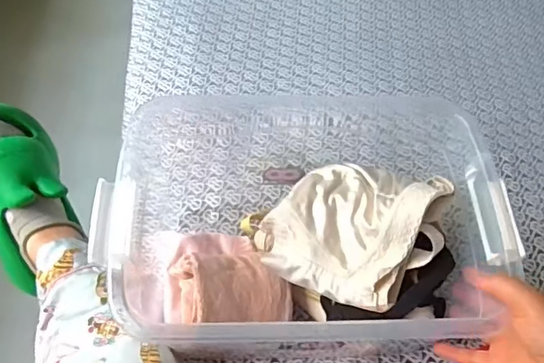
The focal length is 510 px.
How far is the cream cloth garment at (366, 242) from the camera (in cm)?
49.7
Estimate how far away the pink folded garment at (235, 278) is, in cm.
54.9
